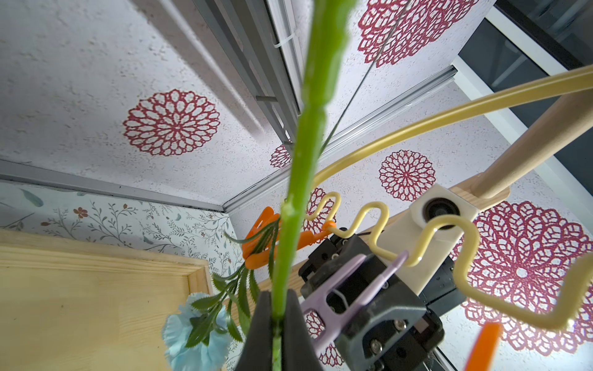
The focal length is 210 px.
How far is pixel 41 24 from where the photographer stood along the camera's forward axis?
0.652 feet

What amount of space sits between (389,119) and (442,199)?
2.289 ft

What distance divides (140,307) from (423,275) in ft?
1.31

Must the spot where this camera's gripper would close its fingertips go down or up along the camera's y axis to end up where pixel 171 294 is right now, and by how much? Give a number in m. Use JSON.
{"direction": "down", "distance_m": 0.151}

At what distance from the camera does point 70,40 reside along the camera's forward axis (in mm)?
221

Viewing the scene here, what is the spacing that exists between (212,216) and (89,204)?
355 mm

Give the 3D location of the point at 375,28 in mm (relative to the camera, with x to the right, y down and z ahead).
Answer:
(182, -283, 402)

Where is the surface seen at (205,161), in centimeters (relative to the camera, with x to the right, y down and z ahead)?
(-19.5, -5.3, 53.0)

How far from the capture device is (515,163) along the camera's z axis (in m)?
0.23

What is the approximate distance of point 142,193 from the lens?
47.7 cm

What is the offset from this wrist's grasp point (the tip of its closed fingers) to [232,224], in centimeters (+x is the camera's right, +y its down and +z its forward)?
(-20.2, 10.5, 74.4)

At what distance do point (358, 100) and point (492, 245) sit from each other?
558mm

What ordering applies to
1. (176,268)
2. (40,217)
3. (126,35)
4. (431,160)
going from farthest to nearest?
(431,160)
(176,268)
(40,217)
(126,35)

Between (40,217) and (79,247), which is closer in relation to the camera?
(79,247)

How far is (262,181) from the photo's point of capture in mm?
807

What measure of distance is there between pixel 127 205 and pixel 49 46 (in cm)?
26.7

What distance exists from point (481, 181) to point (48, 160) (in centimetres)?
63.6

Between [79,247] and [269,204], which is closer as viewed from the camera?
[79,247]

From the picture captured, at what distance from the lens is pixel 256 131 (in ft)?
1.71

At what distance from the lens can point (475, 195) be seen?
0.30 metres

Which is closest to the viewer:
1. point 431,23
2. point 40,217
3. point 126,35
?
point 126,35

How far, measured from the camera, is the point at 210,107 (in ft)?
1.27

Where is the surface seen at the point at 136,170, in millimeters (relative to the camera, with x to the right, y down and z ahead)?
(-306, -27, 438)

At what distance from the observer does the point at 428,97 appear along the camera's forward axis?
2.411 feet

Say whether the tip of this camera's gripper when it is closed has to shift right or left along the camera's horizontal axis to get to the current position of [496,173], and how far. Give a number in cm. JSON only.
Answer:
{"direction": "right", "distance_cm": 26.7}

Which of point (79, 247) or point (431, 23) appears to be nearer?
point (79, 247)

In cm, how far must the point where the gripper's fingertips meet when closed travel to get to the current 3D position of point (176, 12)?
31.0
